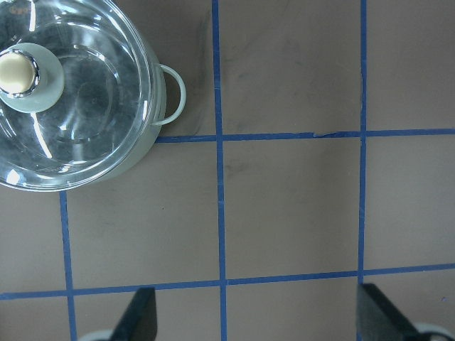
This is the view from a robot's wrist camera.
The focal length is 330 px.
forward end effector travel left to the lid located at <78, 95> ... 27.7 cm
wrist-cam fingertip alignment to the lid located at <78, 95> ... 20.7 cm to the left, then 13.0 cm up
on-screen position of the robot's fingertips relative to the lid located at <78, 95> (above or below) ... below
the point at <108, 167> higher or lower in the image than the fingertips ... higher
